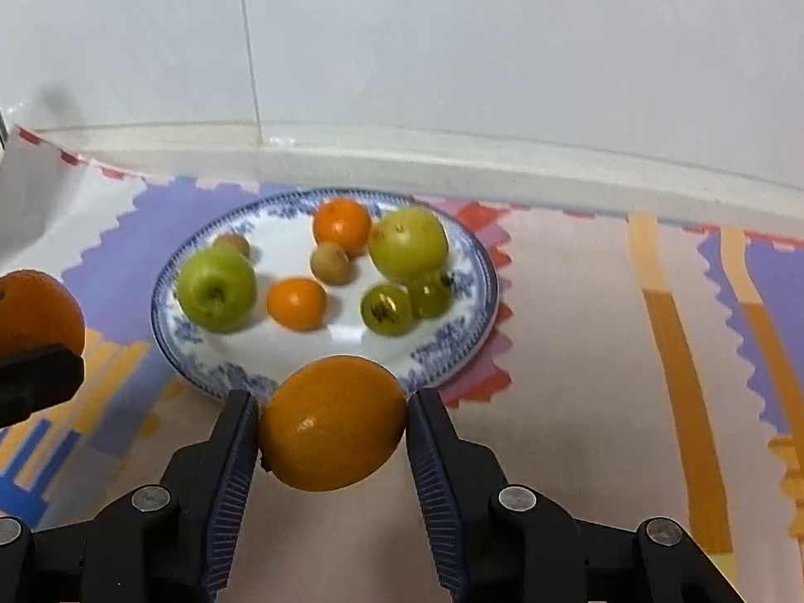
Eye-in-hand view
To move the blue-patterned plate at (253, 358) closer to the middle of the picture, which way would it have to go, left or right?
right

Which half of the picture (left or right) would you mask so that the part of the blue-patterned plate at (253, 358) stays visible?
right

